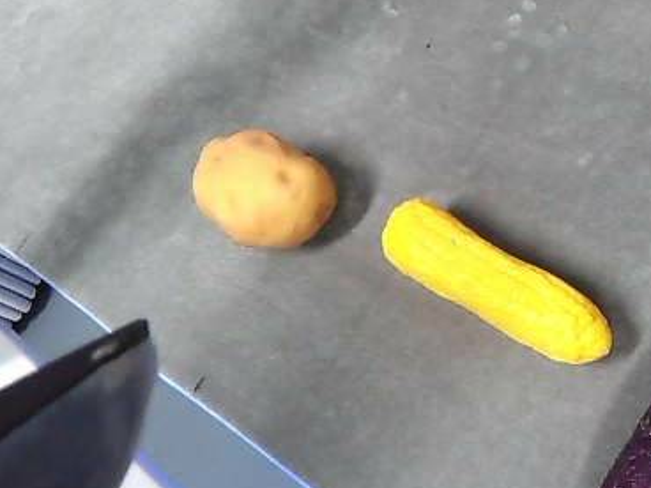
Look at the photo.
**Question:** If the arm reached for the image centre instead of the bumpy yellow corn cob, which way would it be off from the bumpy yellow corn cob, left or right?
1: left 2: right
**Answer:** 1: left

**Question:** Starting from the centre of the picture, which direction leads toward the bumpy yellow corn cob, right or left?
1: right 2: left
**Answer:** 1: right

